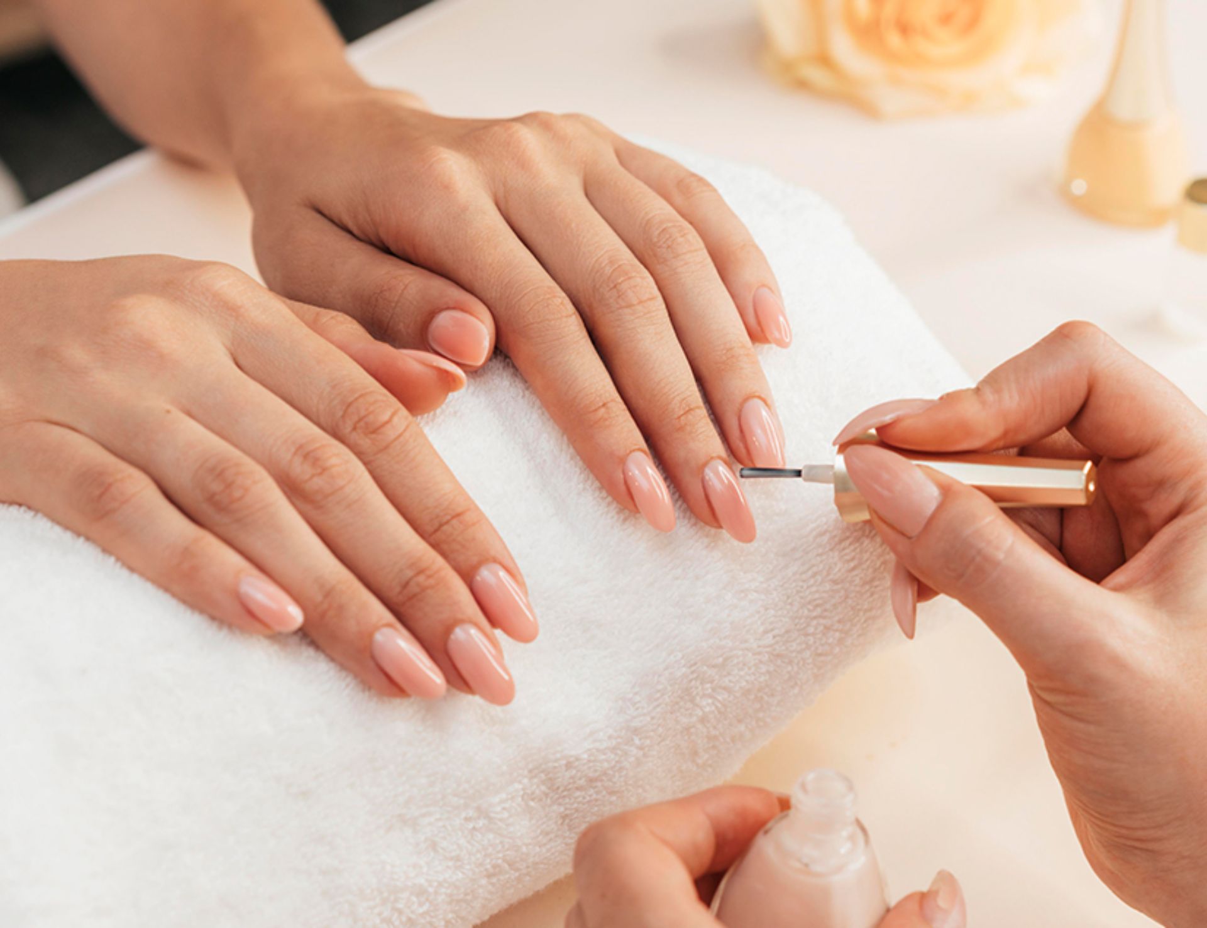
Judging from the image, the nail polish brush at (964, 469) is about 9 centimeters long.
